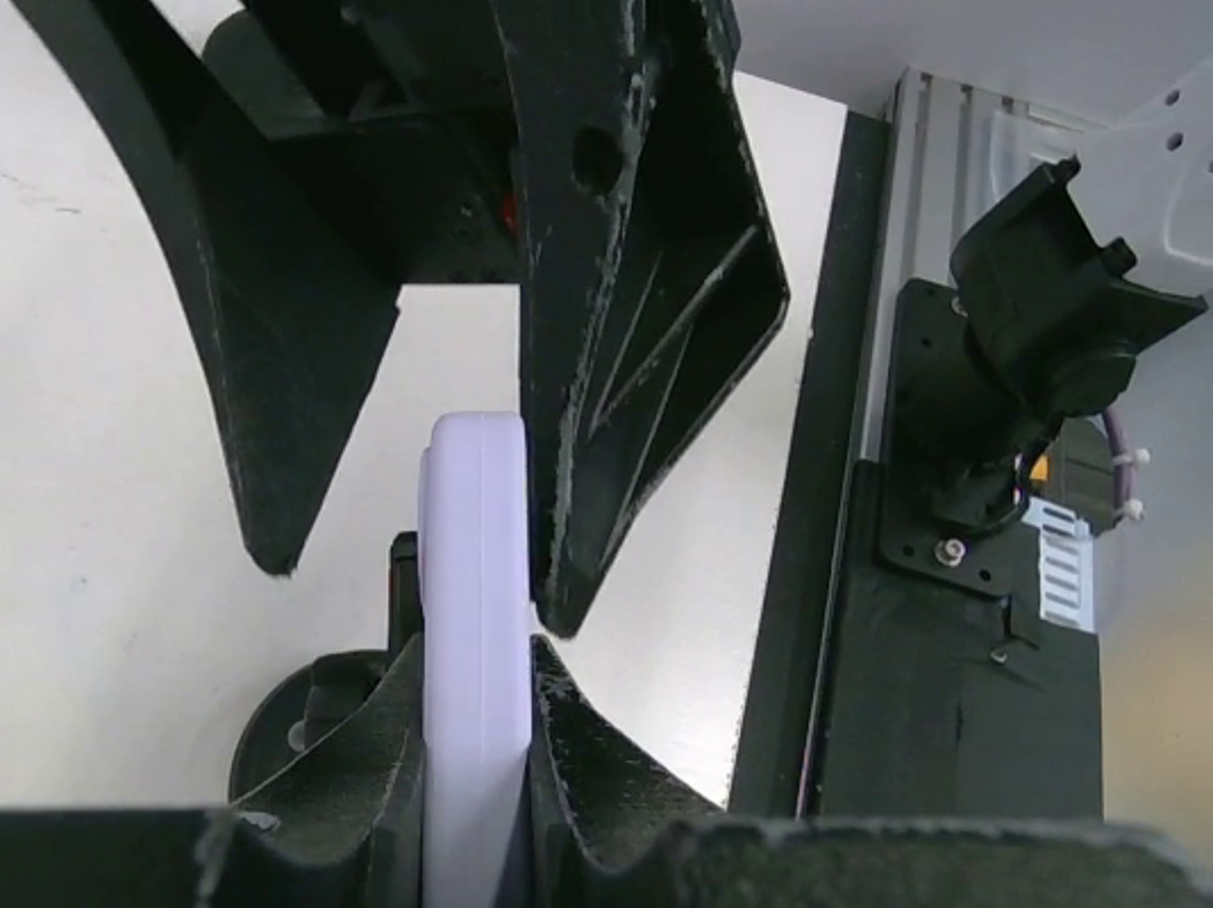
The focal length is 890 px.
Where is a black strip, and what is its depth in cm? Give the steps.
Position in the image: (800, 570)
Edges: (789, 462), (845, 471)
Apparent size = √((845 − 789)² + (471 − 462)²) = 57 px
Actual size ≈ 3.1 cm
Depth = focal length × actual size ÷ apparent size = 890 × 3.1 ÷ 57 = 48.4 cm
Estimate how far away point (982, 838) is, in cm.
3.4
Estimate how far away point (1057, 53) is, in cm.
59.6
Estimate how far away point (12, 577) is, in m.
0.395
